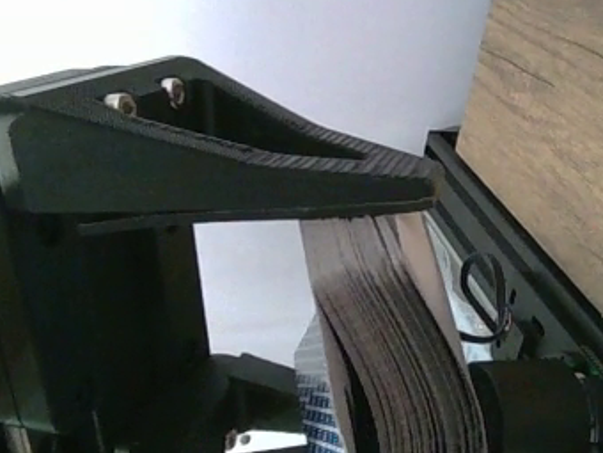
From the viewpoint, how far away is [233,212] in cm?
12.8

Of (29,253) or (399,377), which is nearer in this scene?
(399,377)

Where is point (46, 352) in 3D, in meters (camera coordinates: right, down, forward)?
(-0.051, 0.026, 0.143)

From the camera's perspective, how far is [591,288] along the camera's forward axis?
1.215ft

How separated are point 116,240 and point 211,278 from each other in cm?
49.5

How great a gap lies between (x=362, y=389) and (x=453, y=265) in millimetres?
454

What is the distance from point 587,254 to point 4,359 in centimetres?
32.0

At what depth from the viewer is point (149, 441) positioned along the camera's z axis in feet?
0.561

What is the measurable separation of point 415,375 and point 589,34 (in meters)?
0.330

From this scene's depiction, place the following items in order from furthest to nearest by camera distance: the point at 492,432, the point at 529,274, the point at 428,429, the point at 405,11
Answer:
the point at 405,11, the point at 529,274, the point at 492,432, the point at 428,429

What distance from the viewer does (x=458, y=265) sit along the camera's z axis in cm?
53.9

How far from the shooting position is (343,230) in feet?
0.411

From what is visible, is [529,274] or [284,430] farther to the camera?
[529,274]

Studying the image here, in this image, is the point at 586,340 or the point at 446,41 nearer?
the point at 586,340

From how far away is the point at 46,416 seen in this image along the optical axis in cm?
14.5

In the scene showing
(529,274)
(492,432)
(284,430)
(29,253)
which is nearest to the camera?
(29,253)

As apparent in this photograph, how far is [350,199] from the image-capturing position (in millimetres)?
127

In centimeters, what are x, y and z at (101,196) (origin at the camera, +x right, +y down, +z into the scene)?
(-3.6, -0.5, 12.8)

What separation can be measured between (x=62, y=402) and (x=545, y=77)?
1.195 feet

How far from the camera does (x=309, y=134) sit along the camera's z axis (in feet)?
0.492

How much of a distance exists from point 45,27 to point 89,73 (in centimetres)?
38.9

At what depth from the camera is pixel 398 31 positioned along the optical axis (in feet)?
1.829

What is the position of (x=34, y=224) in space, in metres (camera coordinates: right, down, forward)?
(-0.051, 0.000, 0.137)
